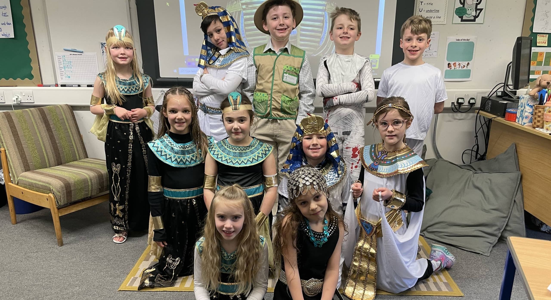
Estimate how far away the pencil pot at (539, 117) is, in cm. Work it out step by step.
Edge pixels: (537, 104), (534, 128)
Physical size ≈ 15.6 cm
Apparent size = √((537 - 534)² + (128 - 104)²) = 24 px
Focal length ≈ 360 px
Distance = focal length × physical size / apparent size = 360 × 15.6 / 24 = 234.0 cm
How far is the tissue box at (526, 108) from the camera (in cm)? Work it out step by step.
Edge pixels: (528, 94), (523, 125)
Physical size ≈ 20.9 cm
Apparent size = √((528 - 523)² + (125 - 94)²) = 31 px
Distance = focal length × physical size / apparent size = 360 × 20.9 / 31 = 242.7 cm
